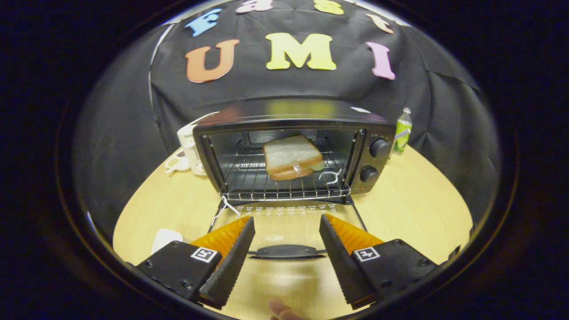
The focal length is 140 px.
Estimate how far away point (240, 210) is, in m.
0.276
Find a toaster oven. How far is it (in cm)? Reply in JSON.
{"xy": [293, 116], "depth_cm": 19.2}
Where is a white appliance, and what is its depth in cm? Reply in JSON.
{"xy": [189, 149], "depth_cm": 30.5}
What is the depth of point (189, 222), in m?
0.227
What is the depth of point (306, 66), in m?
0.552
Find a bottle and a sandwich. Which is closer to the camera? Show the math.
Bottle: pixel (401, 126), depth ≈ 38.1 cm
Sandwich: pixel (291, 157), depth ≈ 26.7 cm
Compare the depths: 26.7 < 38.1
Answer: sandwich
